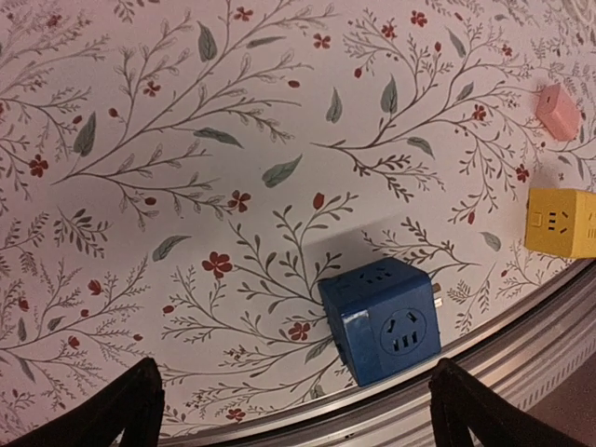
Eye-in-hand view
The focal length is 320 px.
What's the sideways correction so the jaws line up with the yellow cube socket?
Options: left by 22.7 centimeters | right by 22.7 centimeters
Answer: right by 22.7 centimeters
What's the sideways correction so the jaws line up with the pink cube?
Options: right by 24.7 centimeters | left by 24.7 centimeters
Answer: right by 24.7 centimeters
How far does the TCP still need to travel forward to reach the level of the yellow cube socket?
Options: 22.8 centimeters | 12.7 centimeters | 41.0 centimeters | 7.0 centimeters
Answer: 12.7 centimeters
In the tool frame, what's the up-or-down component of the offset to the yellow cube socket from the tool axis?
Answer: up by 0.4 centimeters
